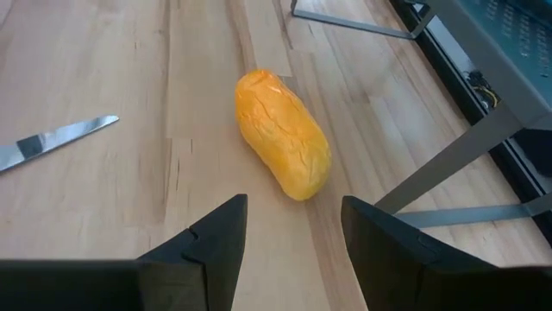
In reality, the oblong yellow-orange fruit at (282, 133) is 0.054 m wide.
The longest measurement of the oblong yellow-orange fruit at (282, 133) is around 0.112 m.
